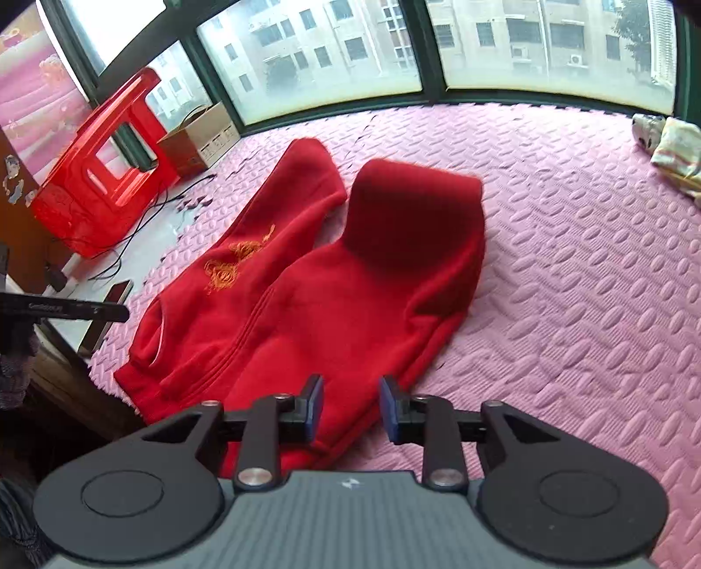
Q1. Where along the depth axis is the trousers at 316,285, counting from the camera, in centimetres?
A1. ~30.1 centimeters

Q2. What depth would a depth sensor at the camera report for point 84,191, in centimetres?
A2. ~56.2 centimeters

Q3. Estimate the camera's range to the red plastic stool at 101,171. Use centimetres.
A3. ~84.8 centimeters

Q4. Not the pixel distance, the real one: how far is point 293,116 from point 131,361, in centimetres?
A4. ~75.3 centimeters

Q5. Answer this for the image: point 228,196 closer to the camera than point 356,260?
A5. No

